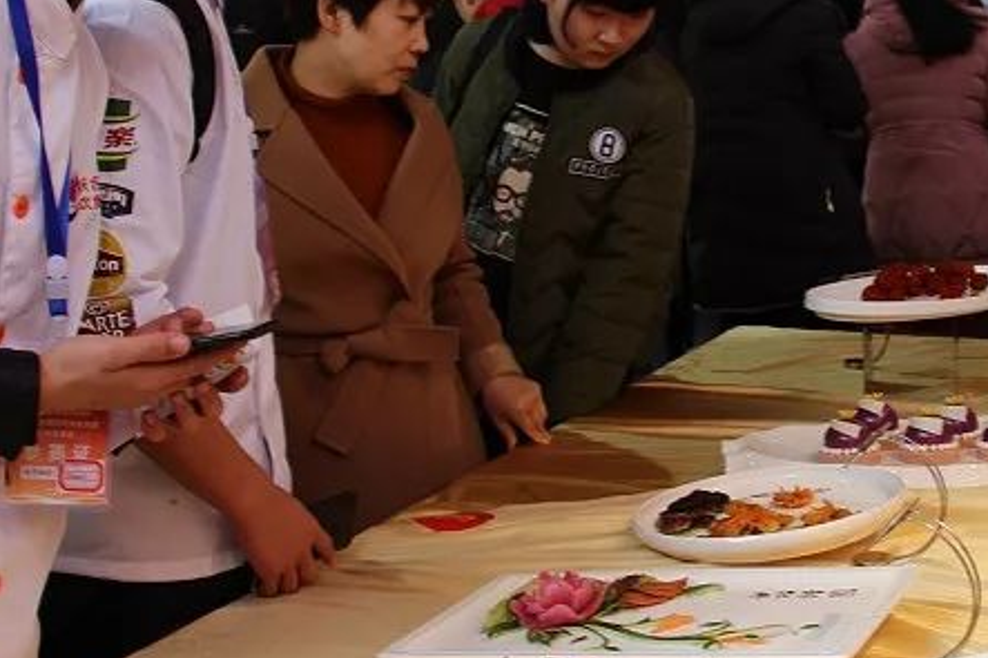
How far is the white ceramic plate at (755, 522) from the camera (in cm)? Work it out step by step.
Endpoints: (634, 533), (911, 499)
True size ≈ 28.4 cm
Size in the image = √((911 − 634)² + (533 − 499)²) = 279 px
Focal length ≈ 2000 px
Depth = focal length × true size / size in the image = 2000 × 28.4 / 279 = 203.6 cm
